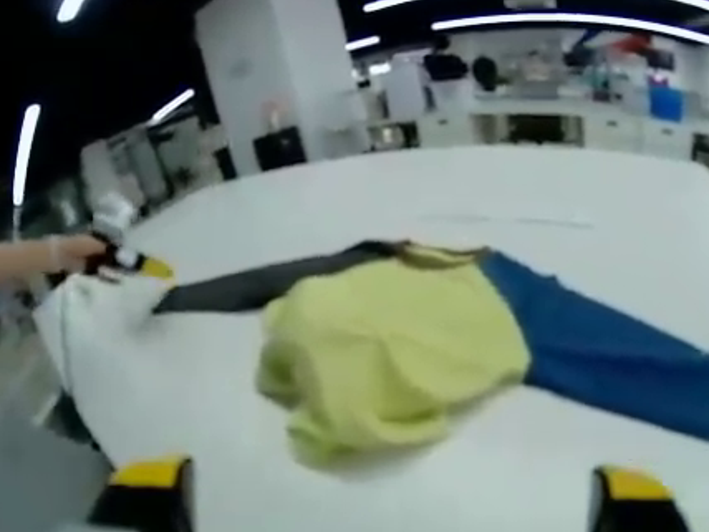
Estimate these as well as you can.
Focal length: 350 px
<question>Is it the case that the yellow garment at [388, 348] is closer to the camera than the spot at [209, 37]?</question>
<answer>yes</answer>
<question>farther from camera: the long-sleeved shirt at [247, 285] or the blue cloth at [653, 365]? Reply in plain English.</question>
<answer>Out of the long-sleeved shirt at [247, 285] and the blue cloth at [653, 365], the one further from the camera is the long-sleeved shirt.</answer>
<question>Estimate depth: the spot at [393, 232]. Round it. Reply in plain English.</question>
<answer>The range from the camera to the spot at [393, 232] is 57 cm.</answer>
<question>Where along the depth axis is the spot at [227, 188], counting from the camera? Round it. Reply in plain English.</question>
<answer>In camera coordinates, the spot at [227, 188] has a depth of 152 cm.</answer>
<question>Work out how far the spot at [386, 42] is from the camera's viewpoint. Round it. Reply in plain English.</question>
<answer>The distance from the camera to the spot at [386, 42] is 509 cm.</answer>
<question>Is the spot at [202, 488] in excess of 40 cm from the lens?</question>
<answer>no</answer>
